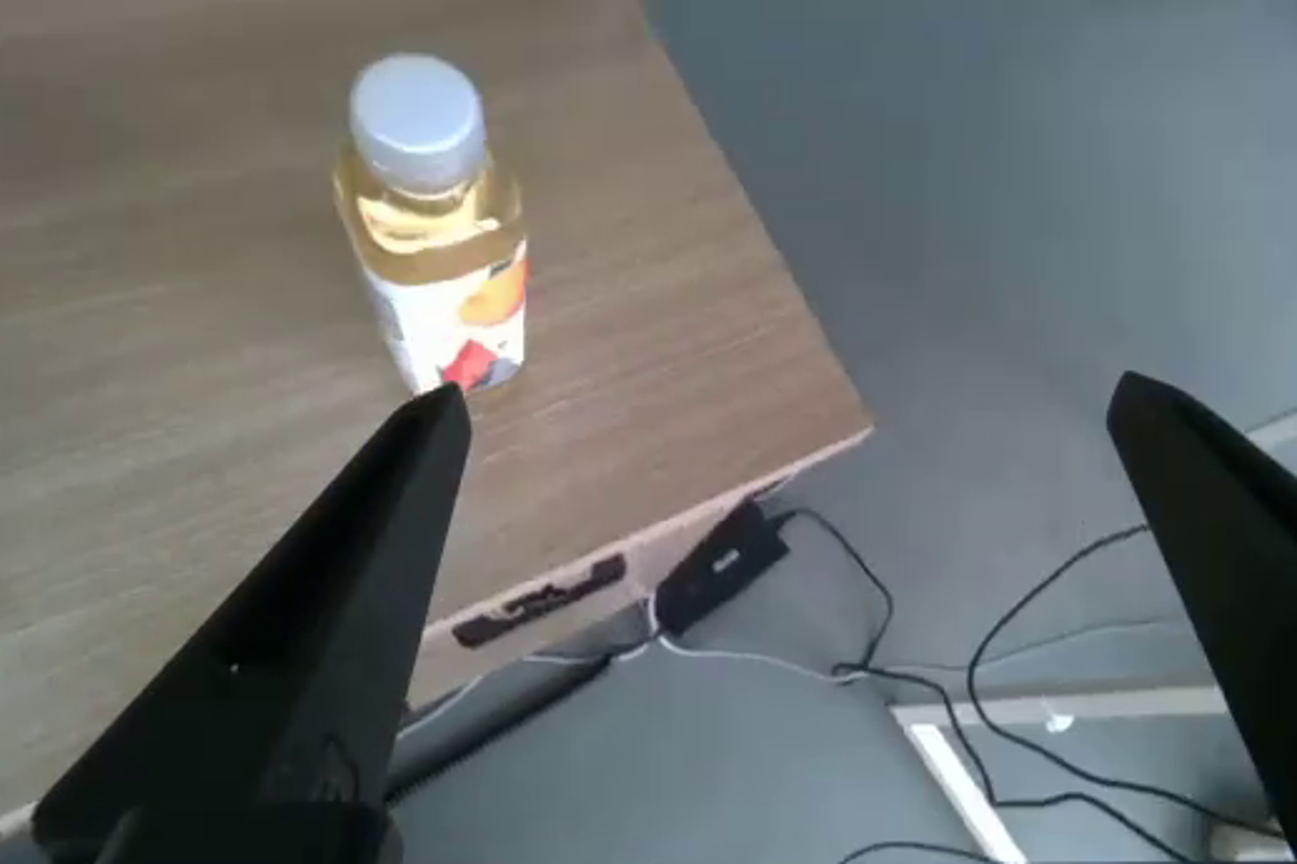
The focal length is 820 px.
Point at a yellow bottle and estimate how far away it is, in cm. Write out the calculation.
Position in the image: (426, 191)
Endpoints: (356, 252), (518, 192)
Apparent size = √((518 − 356)² + (252 − 192)²) = 173 px
Actual size ≈ 6.0 cm
Distance = focal length × actual size ÷ apparent size = 820 × 6.0 ÷ 173 = 28.4 cm
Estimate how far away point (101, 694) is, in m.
0.334
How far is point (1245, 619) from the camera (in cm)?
8.9
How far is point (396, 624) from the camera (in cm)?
9.2
